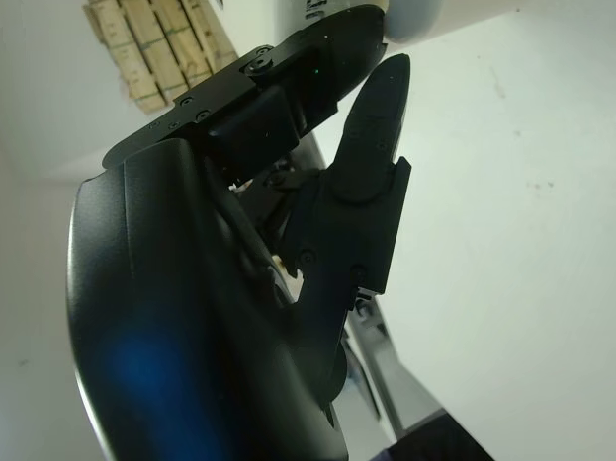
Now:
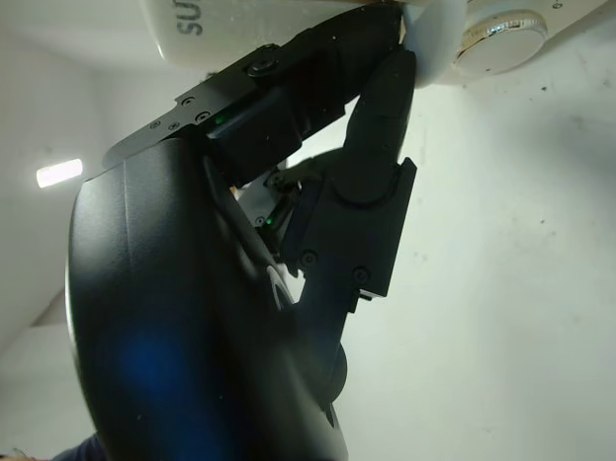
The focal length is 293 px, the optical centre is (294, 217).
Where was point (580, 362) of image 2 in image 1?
out of view
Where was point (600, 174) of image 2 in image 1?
out of view
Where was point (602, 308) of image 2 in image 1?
out of view
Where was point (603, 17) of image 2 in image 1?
out of view
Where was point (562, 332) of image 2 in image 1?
out of view
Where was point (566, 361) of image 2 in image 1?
out of view
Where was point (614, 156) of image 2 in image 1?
out of view
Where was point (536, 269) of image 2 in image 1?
out of view
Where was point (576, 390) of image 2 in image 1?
out of view
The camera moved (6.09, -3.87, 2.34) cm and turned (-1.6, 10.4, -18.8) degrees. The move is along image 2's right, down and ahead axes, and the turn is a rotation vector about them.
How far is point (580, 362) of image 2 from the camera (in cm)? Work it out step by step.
In image 1: out of view, so can't triangulate
Estimated depth ≈ 13.8 cm
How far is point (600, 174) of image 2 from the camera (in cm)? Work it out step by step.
In image 1: out of view, so can't triangulate
Estimated depth ≈ 13.3 cm
